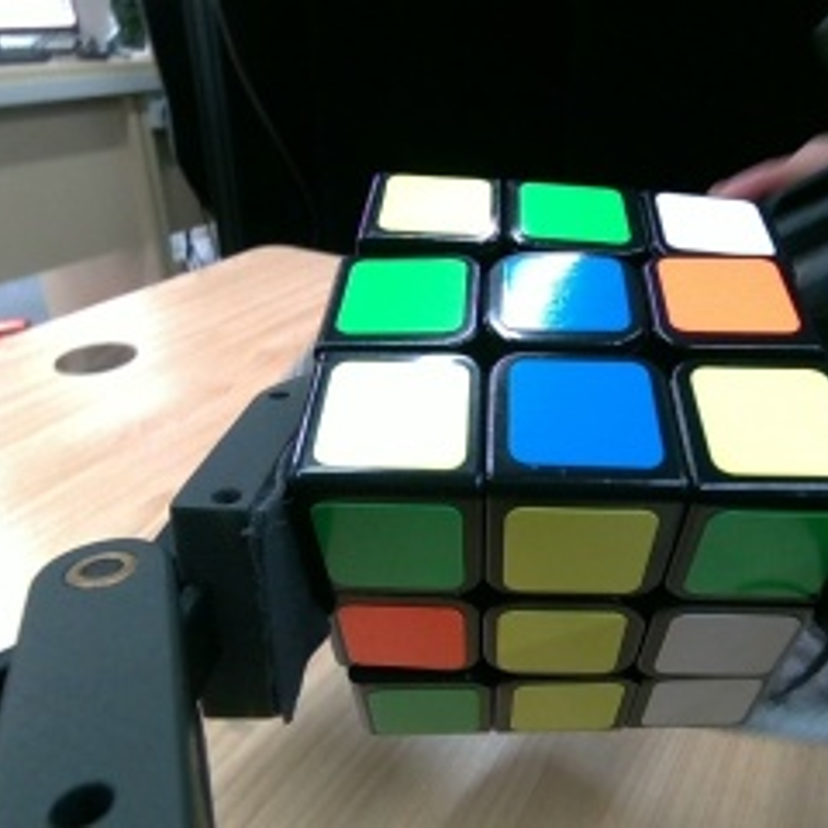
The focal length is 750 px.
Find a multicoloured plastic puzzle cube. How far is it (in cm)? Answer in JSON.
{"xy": [588, 481], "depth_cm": 7.7}
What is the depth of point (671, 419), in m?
0.082
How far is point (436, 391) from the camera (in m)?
0.084
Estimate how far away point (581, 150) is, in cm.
119.1
